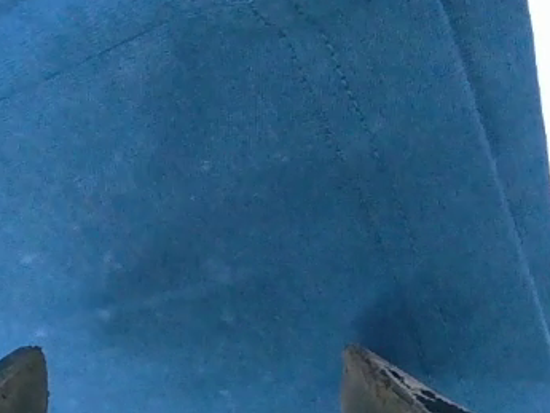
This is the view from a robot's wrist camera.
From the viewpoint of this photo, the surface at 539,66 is 12.8 centimeters away.
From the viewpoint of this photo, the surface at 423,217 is 14.0 centimeters away.
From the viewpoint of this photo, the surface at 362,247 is 14.4 centimeters away.
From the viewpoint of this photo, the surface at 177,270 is 15.0 centimeters away.
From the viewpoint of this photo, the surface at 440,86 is 12.9 centimeters away.
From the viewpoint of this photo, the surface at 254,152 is 13.6 centimeters away.
